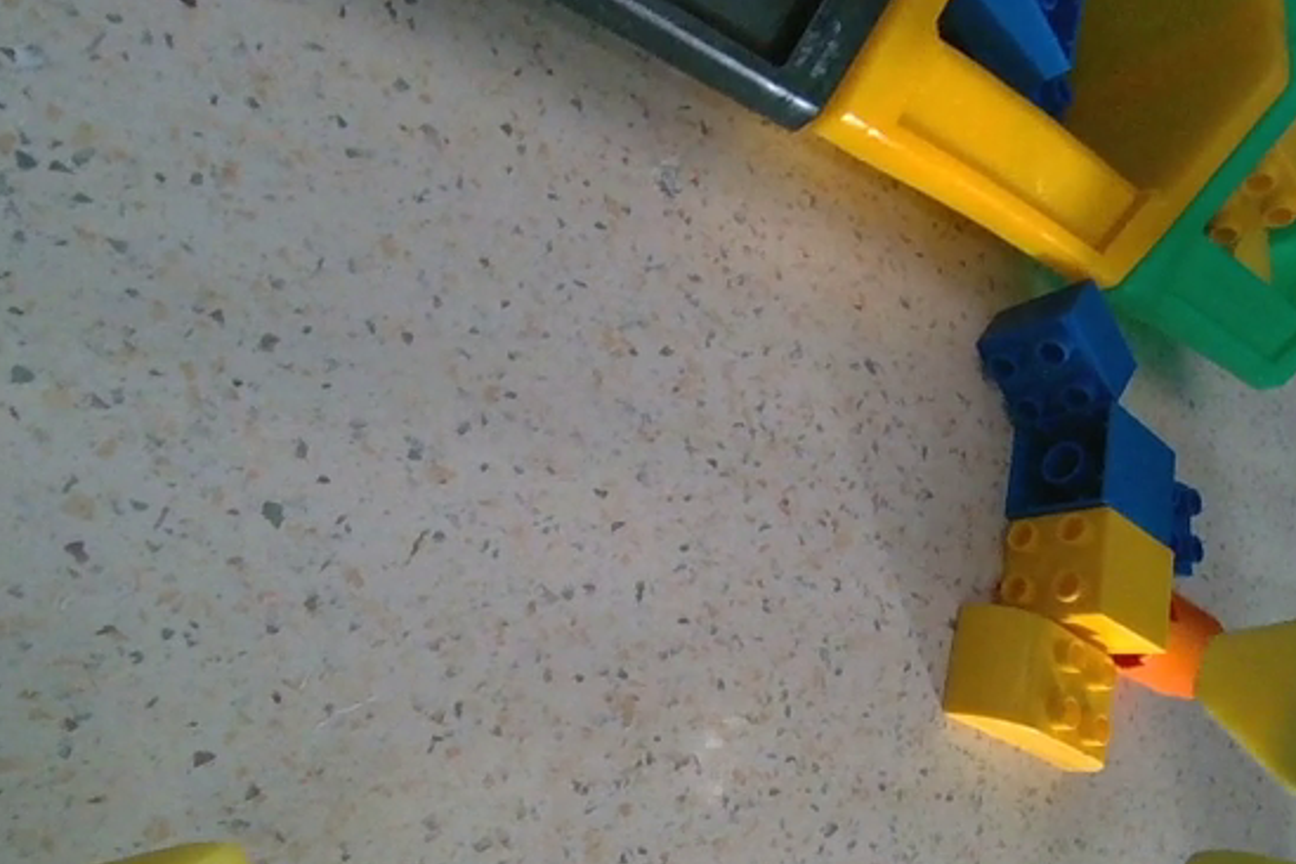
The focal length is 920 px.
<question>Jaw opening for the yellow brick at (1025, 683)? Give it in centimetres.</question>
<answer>3.4 centimetres</answer>
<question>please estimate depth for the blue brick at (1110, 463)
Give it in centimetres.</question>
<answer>25.6 centimetres</answer>
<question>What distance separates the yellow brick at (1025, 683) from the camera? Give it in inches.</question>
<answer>9.6 inches</answer>
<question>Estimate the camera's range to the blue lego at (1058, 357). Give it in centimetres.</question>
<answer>25.9 centimetres</answer>
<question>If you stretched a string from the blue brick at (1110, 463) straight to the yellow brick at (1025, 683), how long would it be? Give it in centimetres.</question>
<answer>6.7 centimetres</answer>
